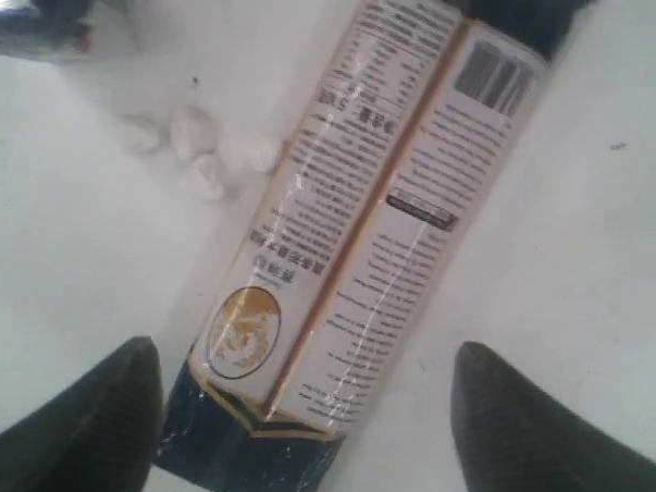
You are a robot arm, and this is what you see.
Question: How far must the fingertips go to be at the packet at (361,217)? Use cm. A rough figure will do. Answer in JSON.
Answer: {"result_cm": 12}

